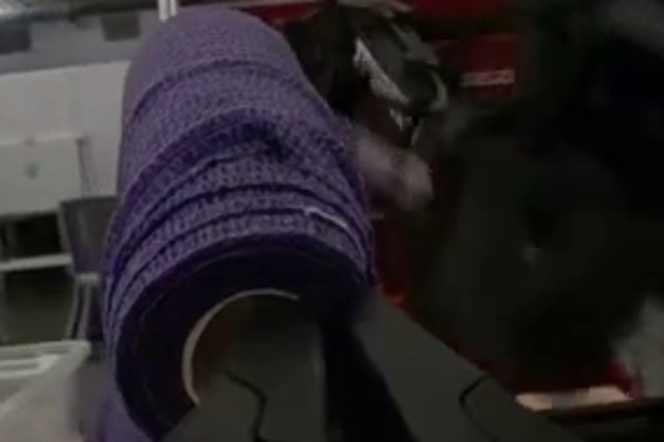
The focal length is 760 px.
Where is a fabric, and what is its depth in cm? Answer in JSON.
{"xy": [241, 221], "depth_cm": 9.4}
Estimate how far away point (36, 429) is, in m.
0.57
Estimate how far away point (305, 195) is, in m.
0.10
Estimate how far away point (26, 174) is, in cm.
454.1
